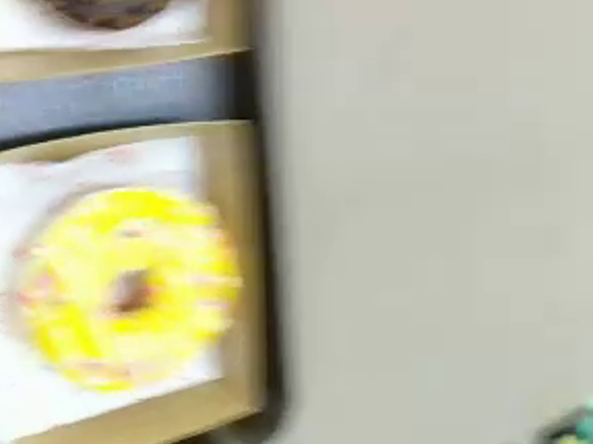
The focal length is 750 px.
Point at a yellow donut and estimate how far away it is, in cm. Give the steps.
Location: (129, 281)
Edge pixels: (37, 348), (217, 222)
Size in pixels = sqrt((217 - 37)^2 + (348 - 222)^2) = 220 px
Physical size: about 9.9 cm
Distance from the camera = focal length * physical size / size in pixels = 750 * 9.9 / 220 = 33.8 cm
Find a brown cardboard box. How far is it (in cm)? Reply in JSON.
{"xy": [120, 434], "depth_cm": 35.3}
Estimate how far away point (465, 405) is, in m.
0.513
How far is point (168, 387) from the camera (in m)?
0.360
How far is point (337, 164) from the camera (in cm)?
40.1
